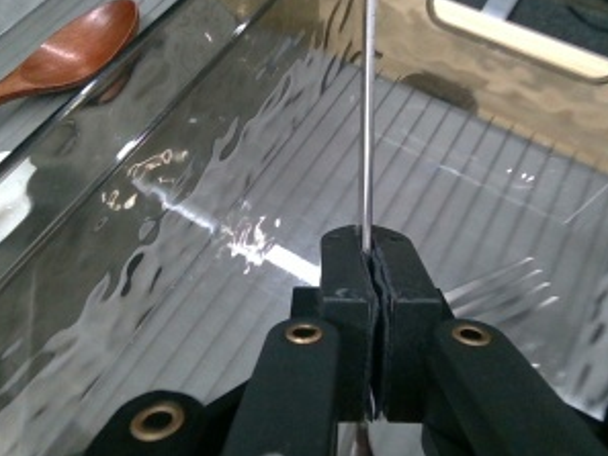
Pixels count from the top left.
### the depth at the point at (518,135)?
0.21 m

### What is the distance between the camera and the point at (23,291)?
0.13 m

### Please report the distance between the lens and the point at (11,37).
0.25 m

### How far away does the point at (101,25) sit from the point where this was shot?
0.22 m

